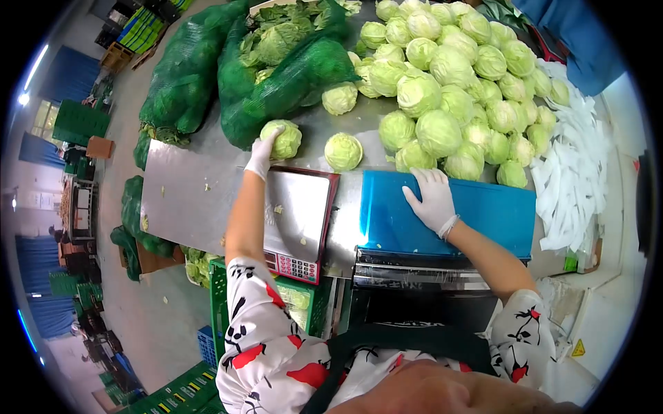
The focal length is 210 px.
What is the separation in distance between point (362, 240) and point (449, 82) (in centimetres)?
51.4

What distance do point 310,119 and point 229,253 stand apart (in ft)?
1.650

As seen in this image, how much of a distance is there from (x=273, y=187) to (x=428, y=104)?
1.432 ft

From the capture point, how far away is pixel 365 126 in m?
0.642

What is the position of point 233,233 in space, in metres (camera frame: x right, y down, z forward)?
(-0.177, 0.053, 0.371)

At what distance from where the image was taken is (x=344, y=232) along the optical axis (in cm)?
63.2

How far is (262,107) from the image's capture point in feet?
1.660

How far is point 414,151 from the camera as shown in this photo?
1.529 ft

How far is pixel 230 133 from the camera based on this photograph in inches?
22.26

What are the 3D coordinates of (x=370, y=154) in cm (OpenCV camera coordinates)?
(13.0, -15.5, 62.7)

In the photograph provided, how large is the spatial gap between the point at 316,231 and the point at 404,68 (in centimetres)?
48.3

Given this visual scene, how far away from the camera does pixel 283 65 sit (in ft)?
1.505

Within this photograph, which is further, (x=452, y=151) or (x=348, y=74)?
(x=348, y=74)

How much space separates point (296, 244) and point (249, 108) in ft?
1.272

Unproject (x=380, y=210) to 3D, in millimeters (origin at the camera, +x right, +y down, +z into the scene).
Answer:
(116, 10, 455)

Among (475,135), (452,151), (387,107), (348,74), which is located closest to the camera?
(452,151)

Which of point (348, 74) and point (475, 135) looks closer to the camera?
point (475, 135)

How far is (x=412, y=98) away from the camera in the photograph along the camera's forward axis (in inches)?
15.51

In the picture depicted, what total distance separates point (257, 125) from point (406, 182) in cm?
41.8

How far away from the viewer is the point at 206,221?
751 mm

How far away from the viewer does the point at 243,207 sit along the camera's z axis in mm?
393

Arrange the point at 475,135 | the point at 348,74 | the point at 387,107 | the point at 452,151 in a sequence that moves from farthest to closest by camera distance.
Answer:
the point at 387,107 → the point at 348,74 → the point at 475,135 → the point at 452,151
